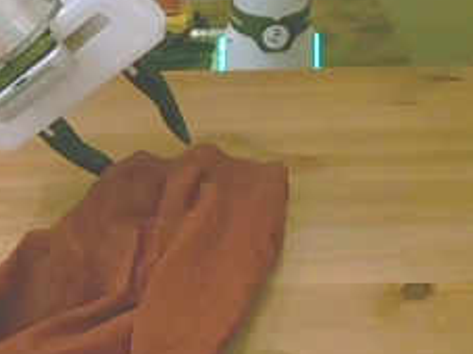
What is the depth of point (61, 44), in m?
0.694
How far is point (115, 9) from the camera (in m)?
0.669
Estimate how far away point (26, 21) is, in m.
0.661
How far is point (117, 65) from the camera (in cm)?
69.9
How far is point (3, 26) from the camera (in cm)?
65.7
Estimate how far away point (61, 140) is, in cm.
75.4
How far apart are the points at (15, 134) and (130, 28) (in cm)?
15.2
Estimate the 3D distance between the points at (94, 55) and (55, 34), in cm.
3.7
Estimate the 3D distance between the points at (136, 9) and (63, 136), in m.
0.149
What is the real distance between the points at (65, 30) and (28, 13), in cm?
3.7
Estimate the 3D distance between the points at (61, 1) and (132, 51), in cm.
7.2
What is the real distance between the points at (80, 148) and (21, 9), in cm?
15.5
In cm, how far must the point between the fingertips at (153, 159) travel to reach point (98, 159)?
5.1
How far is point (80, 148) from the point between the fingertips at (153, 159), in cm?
6.9
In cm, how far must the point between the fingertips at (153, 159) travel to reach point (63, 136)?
8.7
